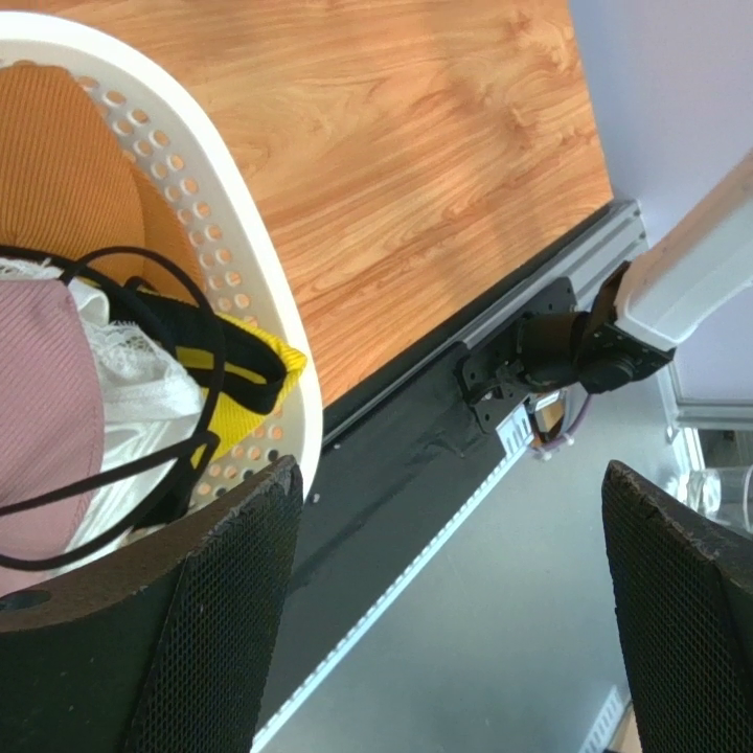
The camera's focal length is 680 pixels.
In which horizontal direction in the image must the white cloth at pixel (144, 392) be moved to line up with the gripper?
right
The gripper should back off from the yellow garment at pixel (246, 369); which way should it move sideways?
right
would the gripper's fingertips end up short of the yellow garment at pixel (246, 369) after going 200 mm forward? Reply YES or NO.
NO
